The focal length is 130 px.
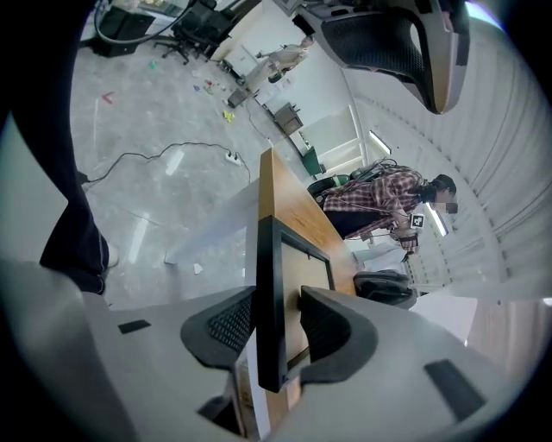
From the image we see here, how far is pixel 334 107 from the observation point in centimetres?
322.5

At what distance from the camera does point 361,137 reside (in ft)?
12.137

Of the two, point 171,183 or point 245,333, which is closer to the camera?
point 245,333

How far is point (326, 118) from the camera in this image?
356.9 cm

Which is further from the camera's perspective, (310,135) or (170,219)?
(310,135)

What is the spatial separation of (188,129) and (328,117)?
4.523 metres

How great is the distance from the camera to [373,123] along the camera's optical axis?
277.2 cm

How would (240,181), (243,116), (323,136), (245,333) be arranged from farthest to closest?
(323,136) → (243,116) → (240,181) → (245,333)

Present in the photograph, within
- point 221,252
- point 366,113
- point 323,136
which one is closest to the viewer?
point 221,252

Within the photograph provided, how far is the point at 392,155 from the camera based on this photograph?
278.8 cm

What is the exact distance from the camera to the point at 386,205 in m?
0.554

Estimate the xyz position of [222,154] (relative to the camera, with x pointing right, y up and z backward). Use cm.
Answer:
(-53.6, 63.4, -107.7)

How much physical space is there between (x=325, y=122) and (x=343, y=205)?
4.535 m

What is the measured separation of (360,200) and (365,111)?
4.334 metres

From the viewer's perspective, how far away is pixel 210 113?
110.7cm

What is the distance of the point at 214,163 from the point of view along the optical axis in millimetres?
954

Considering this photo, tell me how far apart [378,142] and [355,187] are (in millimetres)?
3675

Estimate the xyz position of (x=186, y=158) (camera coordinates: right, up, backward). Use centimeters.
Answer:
(-64.7, 44.4, -74.2)

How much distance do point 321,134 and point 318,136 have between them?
13.2 centimetres

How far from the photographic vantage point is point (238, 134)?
4.823ft

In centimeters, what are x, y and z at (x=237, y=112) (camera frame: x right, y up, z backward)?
(-67.7, 176.3, -168.3)

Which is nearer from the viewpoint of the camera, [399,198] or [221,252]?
[399,198]

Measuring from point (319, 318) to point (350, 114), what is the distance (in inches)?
213.52
